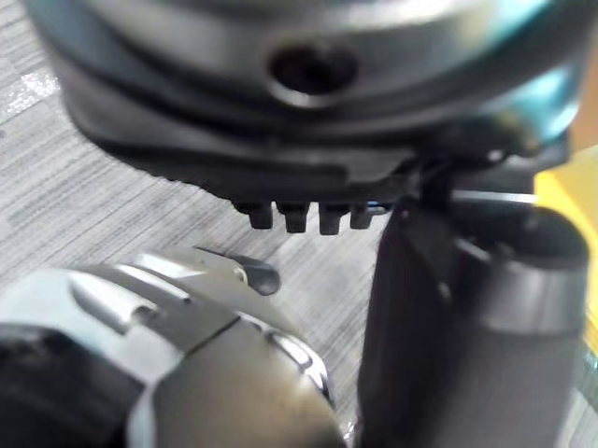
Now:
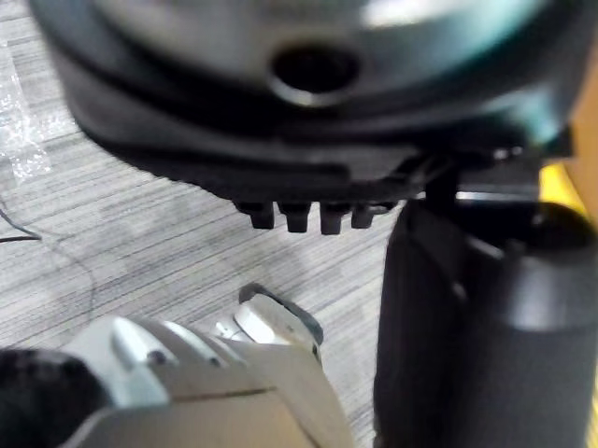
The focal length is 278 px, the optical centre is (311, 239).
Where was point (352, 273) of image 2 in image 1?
hidden
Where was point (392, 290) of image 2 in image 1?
on the gripper
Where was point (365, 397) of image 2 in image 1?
[348, 326]
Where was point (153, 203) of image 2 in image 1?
[63, 197]
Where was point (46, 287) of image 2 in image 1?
out of view
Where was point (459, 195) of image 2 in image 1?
moved
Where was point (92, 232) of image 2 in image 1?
[11, 246]
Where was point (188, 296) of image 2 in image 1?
hidden
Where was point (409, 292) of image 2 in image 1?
on the gripper
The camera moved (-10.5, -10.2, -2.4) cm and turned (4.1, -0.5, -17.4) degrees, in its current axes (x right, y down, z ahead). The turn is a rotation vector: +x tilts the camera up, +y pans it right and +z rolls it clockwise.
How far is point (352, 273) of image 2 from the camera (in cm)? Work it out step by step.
In image 1: hidden, so can't triangulate
Depth by eye ≈ 64.4 cm
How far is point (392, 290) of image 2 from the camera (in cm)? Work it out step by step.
In image 1: it moves with the camera, so can't triangulate
Depth by eye ≈ 6.7 cm
